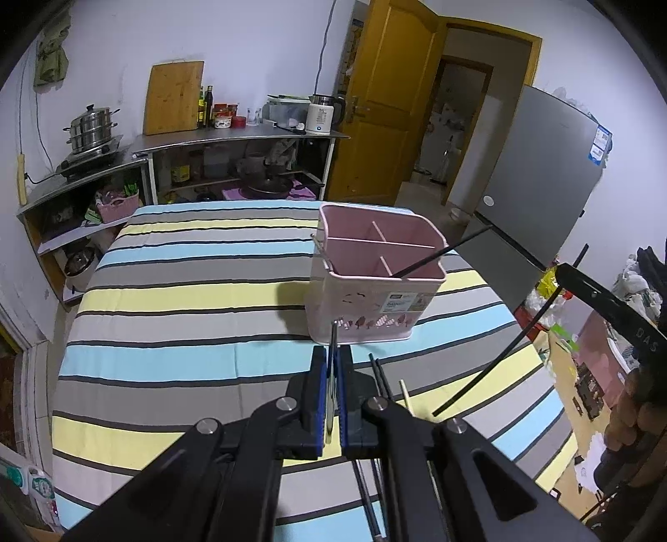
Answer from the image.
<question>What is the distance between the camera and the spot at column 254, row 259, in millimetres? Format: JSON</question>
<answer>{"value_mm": 397}</answer>
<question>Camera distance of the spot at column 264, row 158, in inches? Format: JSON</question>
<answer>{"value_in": 57.7}</answer>
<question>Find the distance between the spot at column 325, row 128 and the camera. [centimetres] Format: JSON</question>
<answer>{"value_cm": 123.7}</answer>
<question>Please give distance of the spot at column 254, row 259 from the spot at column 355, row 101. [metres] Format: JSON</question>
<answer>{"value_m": 1.460}</answer>
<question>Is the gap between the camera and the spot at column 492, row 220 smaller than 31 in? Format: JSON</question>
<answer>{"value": false}</answer>
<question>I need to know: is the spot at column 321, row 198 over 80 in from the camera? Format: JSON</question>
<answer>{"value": false}</answer>
